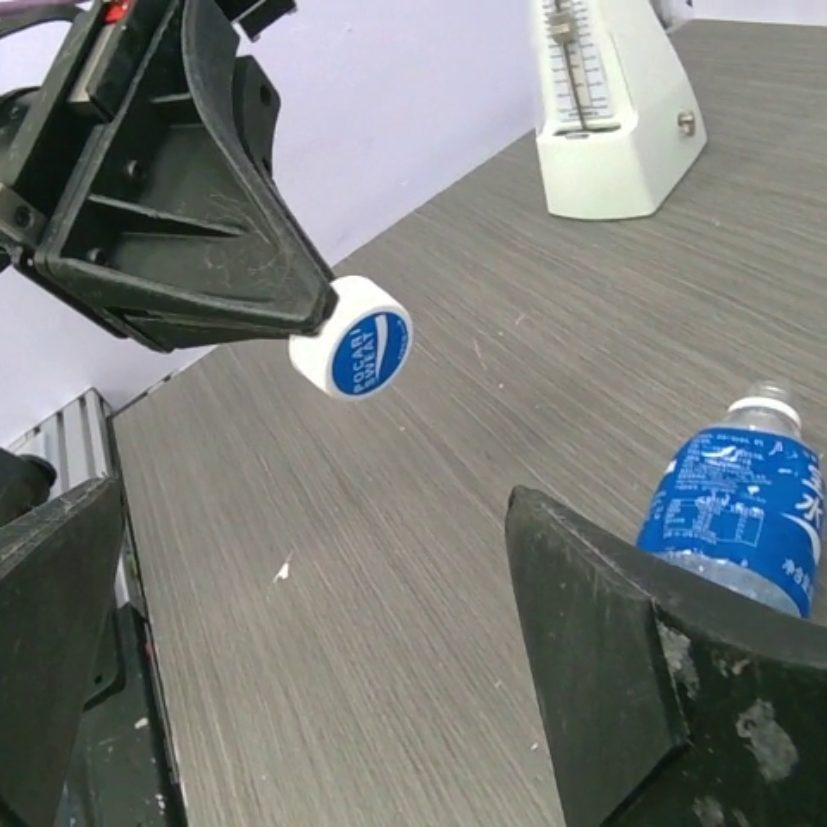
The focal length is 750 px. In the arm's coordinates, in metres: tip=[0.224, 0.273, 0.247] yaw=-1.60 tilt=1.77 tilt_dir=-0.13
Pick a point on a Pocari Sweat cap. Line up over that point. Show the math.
Pocari Sweat cap: pixel (350, 350)
Going straight down, the gripper lands: below the image
Error right in the image ≈ 0.010 m
Error up in the image ≈ 0.050 m
Image right, in the arm's axes = (cos(yaw), sin(yaw)) = (cos(-1.60), sin(-1.60)) = (-0.029, -1.000)
Image up, in the arm's axes = (-sin(yaw), cos(yaw)) = (1.000, -0.029)
Move = error right × image right + error up × image up = 0.010 × (-0.029, -1.000) + 0.050 × (1.000, -0.029) = (0.050, -0.011) m
New position = tip + move = (0.224, 0.273) + (0.050, -0.011) = (0.274, 0.262) m
Distance to move = √(0.050² + (-0.011)²) = 0.051 m
Lined up already (within 0.02 m)? 0.051 ≥ 0.02, so no
